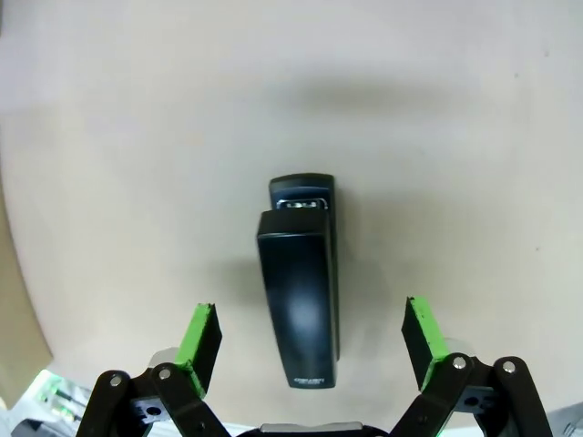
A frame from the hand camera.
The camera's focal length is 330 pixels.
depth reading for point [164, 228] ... 0.187 metres
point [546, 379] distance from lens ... 0.199 metres
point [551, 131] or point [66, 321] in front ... Point [551, 131]
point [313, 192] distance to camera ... 0.159 metres
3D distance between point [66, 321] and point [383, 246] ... 0.262 metres
